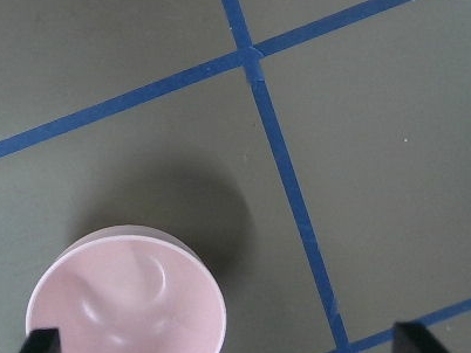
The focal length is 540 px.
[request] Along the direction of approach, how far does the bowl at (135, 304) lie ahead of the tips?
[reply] About 21.2cm.
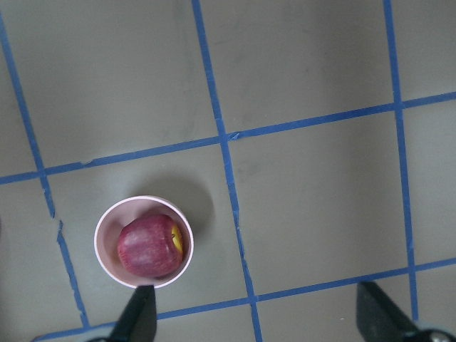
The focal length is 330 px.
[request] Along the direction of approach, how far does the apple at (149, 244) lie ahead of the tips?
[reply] About 22.0cm.
